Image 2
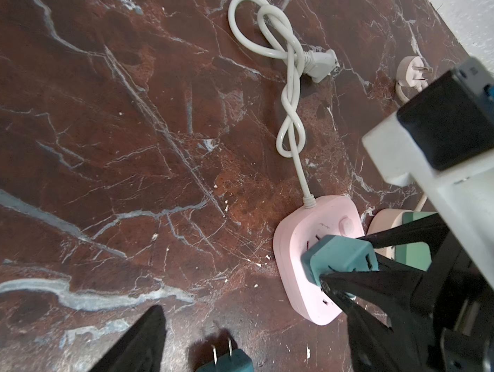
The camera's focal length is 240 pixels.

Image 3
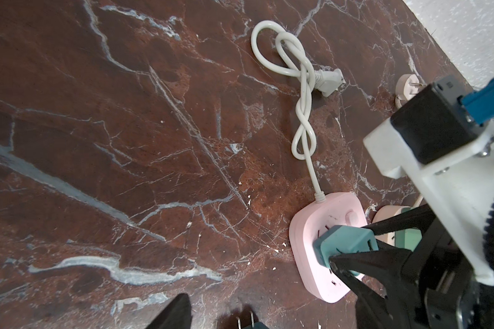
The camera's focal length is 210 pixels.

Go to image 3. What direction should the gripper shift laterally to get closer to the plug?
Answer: right
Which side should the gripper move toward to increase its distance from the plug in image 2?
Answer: left
